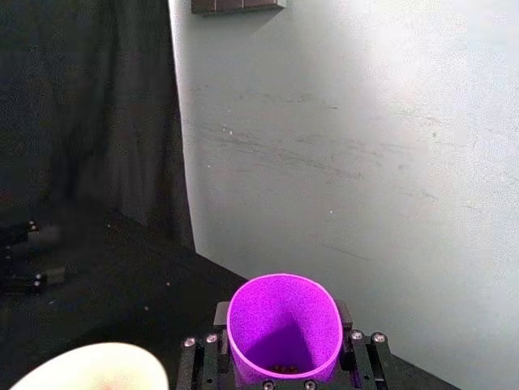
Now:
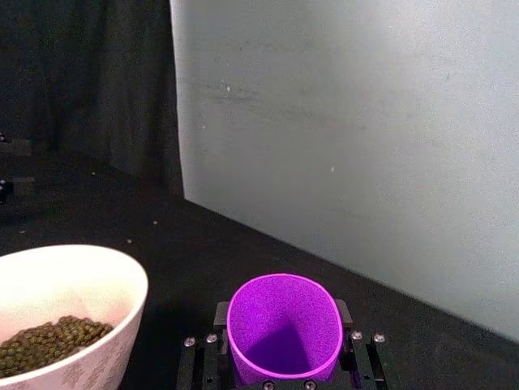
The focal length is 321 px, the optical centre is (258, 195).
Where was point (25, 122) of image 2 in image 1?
[43, 174]
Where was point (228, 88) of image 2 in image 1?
[230, 132]
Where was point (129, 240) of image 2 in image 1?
[146, 307]
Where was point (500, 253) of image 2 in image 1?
[491, 296]
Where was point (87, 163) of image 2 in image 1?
[101, 213]
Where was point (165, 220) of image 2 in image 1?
[178, 281]
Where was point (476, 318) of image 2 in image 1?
[471, 355]
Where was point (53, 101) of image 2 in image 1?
[68, 153]
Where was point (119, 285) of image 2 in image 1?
[143, 378]
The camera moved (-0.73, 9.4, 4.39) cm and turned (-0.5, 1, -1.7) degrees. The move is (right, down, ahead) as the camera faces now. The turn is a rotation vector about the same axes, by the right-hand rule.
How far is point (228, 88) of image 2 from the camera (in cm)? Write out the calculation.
Match in image 1: (230, 132)
Lens distortion: small
Corrected for the turn = (230, 132) rotated by (0.5, -1, 1.7) degrees = (226, 128)
Parallax in y = 128 - 88 = 40 px
Pixels from centre = 128 - 195 = -67 px
Depth = (focal length * move down - pixels from centre * move ahead) / parallax = (321 * 9.4 - (-67) * 4.39) / 40 = (3017.4 - (-294.13)) / 40 = 3311.53 / 40 = 82.8 cm
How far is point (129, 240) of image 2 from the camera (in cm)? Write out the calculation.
Match in image 1: (146, 307)
Lens distortion: small
Corrected for the turn = (146, 307) rotated by (0.5, -1, 1.7) degrees = (137, 301)
Parallax in y = 301 - 240 = 61 px
Pixels from centre = 301 - 195 = 106 px
Depth = (focal length * move down - pixels from centre * move ahead) / parallax = (321 * 9.4 - 106 * 4.39) / 61 = (3017.4 - 465.34) / 61 = 2552.06 / 61 = 41.8 cm
